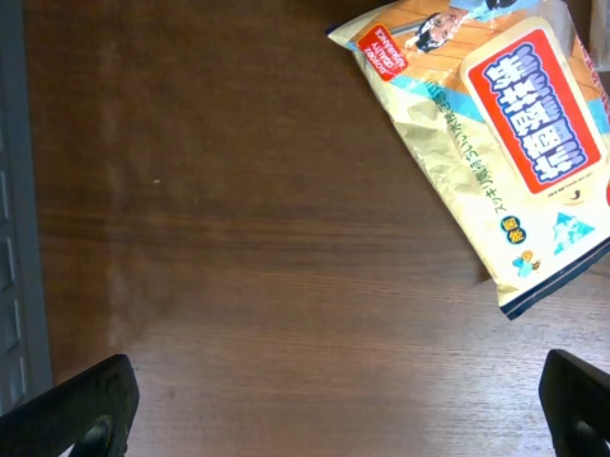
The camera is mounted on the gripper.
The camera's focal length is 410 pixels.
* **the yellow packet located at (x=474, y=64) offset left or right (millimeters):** 75 right
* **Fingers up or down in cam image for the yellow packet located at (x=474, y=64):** up
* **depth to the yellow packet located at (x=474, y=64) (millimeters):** 232
